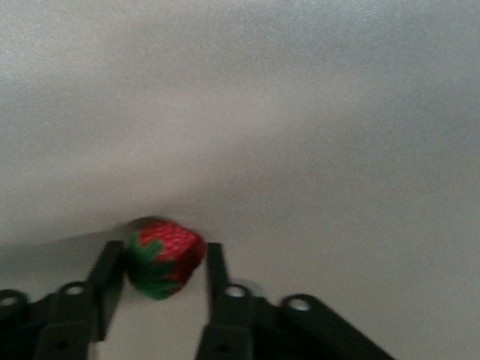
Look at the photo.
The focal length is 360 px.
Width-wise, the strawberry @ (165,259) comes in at 2.9 cm.
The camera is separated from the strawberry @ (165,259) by 14.6 cm.
